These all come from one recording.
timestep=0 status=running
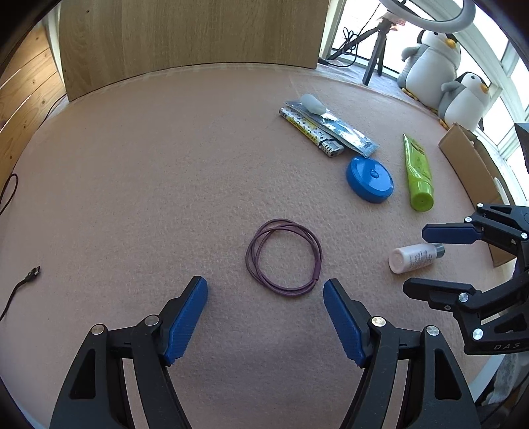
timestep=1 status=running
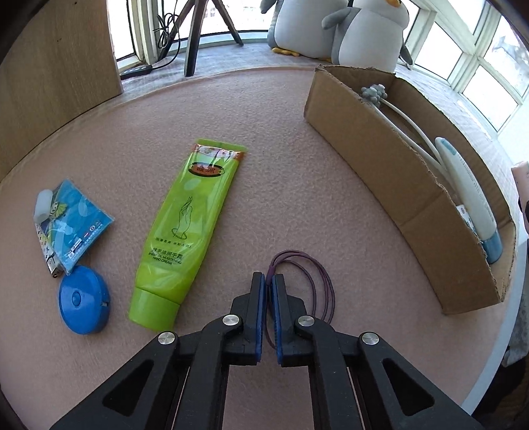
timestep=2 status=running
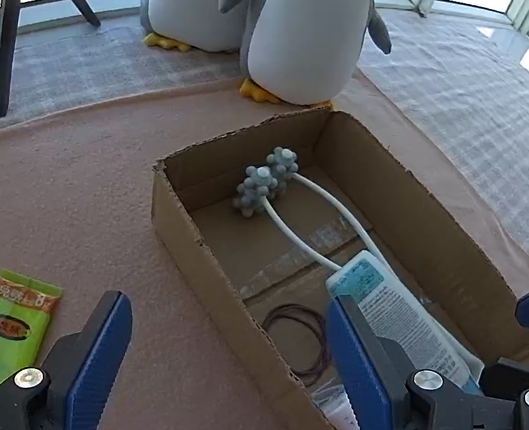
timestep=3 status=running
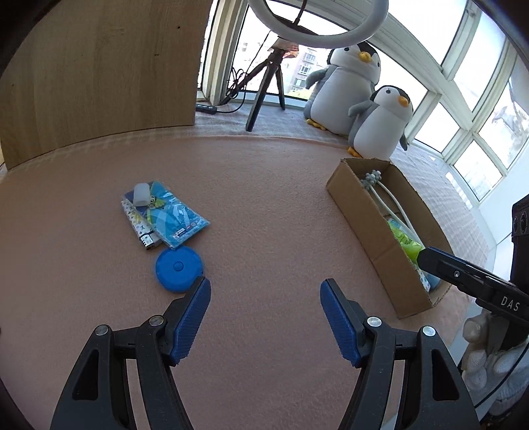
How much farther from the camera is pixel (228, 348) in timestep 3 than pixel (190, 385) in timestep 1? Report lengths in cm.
12.4 cm
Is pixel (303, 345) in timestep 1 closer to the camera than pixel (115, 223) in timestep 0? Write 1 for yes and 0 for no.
1
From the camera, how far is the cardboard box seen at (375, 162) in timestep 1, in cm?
14.8 cm
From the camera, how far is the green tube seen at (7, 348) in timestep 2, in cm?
18.9 cm
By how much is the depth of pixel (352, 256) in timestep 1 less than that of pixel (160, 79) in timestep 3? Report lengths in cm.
12.1 cm
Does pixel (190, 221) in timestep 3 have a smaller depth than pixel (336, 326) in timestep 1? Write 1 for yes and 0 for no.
0
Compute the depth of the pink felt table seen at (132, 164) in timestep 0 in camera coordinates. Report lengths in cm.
15.8 cm
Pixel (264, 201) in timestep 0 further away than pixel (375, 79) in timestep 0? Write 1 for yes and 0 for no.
0
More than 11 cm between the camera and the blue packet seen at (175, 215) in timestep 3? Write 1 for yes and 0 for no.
1
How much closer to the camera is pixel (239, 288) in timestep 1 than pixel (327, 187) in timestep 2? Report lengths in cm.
21.8 cm
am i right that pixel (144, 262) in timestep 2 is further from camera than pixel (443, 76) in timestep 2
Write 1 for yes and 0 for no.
0
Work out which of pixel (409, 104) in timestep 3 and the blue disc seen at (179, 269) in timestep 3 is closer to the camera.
The blue disc seen at (179, 269) in timestep 3
